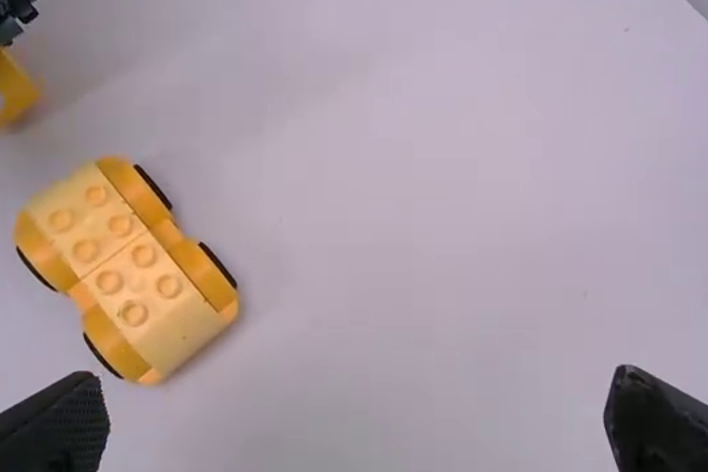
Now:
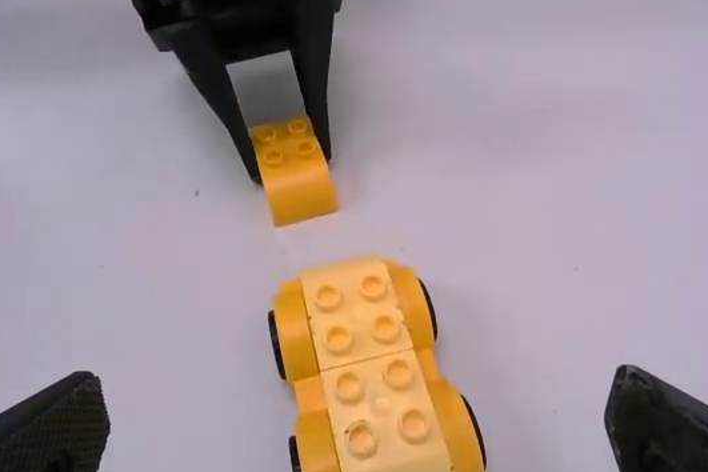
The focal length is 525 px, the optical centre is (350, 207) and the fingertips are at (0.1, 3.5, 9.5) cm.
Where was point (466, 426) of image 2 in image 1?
[207, 264]
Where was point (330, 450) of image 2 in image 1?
[113, 330]
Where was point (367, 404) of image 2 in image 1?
[127, 287]
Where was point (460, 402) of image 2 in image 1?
[199, 249]
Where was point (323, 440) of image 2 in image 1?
[105, 326]
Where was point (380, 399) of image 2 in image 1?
[136, 279]
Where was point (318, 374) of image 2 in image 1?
[79, 281]
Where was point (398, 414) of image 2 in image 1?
[152, 283]
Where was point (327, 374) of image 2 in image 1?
[86, 279]
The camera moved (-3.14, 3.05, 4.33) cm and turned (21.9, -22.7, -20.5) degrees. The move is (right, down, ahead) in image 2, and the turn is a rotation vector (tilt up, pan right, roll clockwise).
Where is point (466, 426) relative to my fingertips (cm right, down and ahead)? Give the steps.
In image 1: (207, 264)
Lens distortion: small
With the camera's turn undone = (207, 264) rotated by (-21.9, 22.7, 20.5) degrees = (363, 457)
Disparity in x = 363 − 466 = -103 px
Pixels from centre = 363 − 350 = 13 px
Depth = (focal length × move right − pixels from centre × move ahead) / disparity = (525 × (-3.14) − 13 × 4.33) / (-103) = (-1648.5 − 56.29) / (-103) = -1704.79 / (-103) = 16.6 cm
Right of the camera = (x − centre x) × depth / focal length = (466 − 350) × 16.6 / 525 = 3.7 cm
Down from the camera = (y − centre y) × depth / focal length = (426 − 207) × 16.6 / 525 = 6.9 cm
Offset = (right, down, depth) − fingertips = (3.7, 6.9, 16.6) − (0.1, 3.5, 9.5) = (3.6, 3.4, 7.1) cm
Is that point where the fingertips would close? no
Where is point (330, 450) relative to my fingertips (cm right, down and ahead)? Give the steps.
In image 1: (113, 330)
Lens distortion: small
With the camera's turn undone = (113, 330) rotated by (-21.9, 22.7, 20.5) degrees = (253, 479)
Disparity in x = 253 − 330 = -77 px
Pixels from centre = 253 − 350 = -97 px
Depth = (focal length × move right − pixels from centre × move ahead) / disparity = (525 × (-3.14) − (-97) × 4.33) / (-77) = (-1648.5 − (-420.01)) / (-77) = -1228.49 / (-77) = 16.0 cm
Right of the camera = (x − centre x) × depth / focal length = (330 − 350) × 16.0 / 525 = -0.6 cm
Down from the camera = (y − centre y) × depth / focal length = (450 − 207) × 16.0 / 525 = 7.4 cm
Offset = (right, down, depth) − fingertips = (-0.6, 7.4, 16.0) − (0.1, 3.5, 9.5) = (-0.7, 3.9, 6.5) cm
Is that point where the fingertips would close? no
